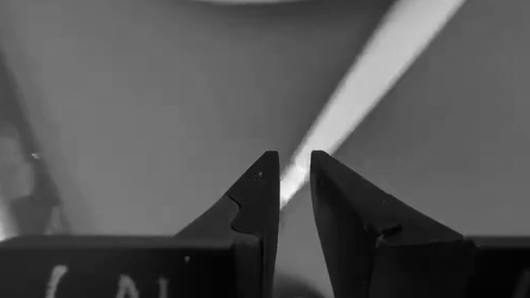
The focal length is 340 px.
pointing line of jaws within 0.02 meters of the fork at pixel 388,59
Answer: No
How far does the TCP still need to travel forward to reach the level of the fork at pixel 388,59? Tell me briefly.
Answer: 0.035 meters from the fingertips.
